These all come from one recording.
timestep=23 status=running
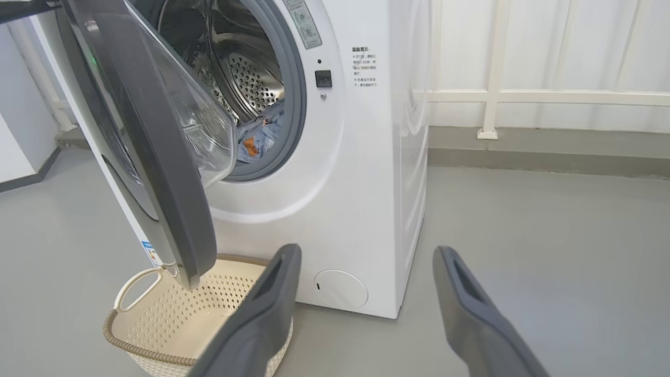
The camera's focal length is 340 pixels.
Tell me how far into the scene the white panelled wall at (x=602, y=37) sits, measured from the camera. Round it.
0.97 m.
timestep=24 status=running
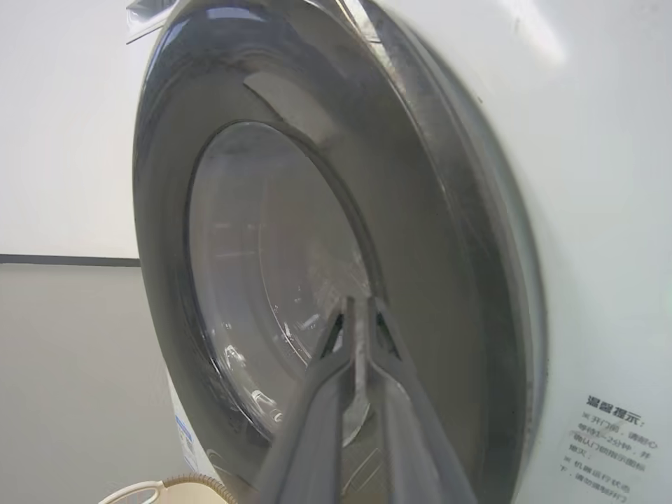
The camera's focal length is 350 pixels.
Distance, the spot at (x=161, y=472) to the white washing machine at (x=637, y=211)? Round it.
0.76 m.
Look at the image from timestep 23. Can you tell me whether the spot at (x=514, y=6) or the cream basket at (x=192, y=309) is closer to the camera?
The cream basket at (x=192, y=309).
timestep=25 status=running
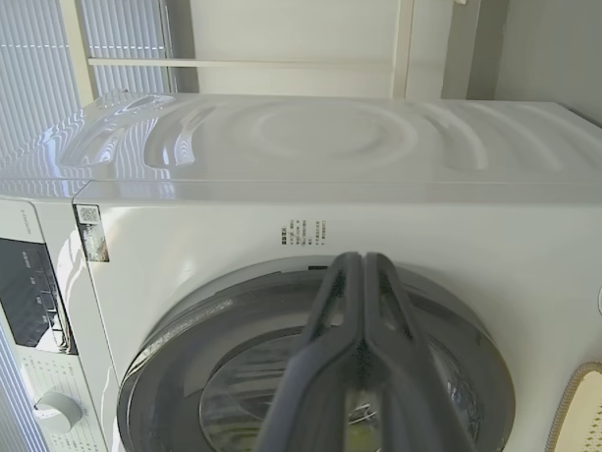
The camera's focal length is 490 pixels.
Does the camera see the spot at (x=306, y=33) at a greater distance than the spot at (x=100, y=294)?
Yes.
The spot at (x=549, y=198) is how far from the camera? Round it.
0.47 m.
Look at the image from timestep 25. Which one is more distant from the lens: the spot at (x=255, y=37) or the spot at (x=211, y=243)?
The spot at (x=255, y=37).
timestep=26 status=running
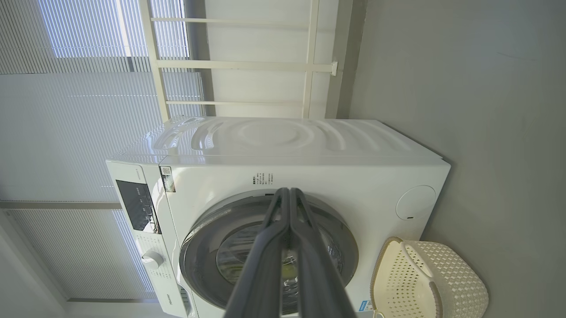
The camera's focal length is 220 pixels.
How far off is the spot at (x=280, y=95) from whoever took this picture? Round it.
1.24 m.
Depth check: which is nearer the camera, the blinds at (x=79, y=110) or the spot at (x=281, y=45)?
The spot at (x=281, y=45).
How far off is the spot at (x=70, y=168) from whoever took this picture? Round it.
1.47 m.
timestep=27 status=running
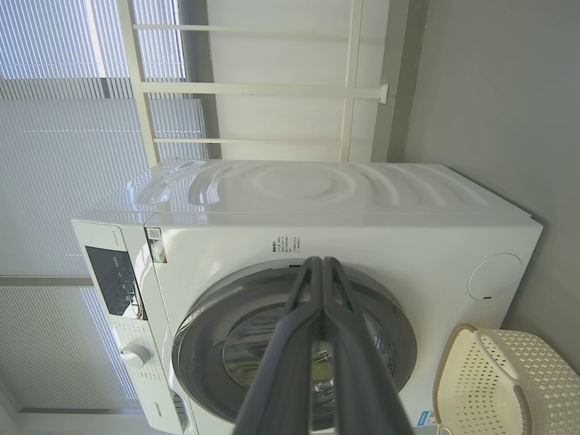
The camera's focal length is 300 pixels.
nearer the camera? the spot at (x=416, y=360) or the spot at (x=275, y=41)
The spot at (x=416, y=360).
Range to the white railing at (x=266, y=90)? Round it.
1.14 m.
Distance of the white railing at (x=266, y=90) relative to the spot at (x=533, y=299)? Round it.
1.05 m.
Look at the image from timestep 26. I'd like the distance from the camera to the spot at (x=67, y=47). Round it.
1.18 m.
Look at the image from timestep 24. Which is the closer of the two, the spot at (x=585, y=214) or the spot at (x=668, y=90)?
The spot at (x=668, y=90).
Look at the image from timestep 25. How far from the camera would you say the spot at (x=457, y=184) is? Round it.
0.49 m.
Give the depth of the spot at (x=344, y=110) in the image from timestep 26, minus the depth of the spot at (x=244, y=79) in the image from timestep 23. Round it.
0.40 m.
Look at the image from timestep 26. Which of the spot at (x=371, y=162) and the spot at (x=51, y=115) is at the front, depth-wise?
The spot at (x=371, y=162).
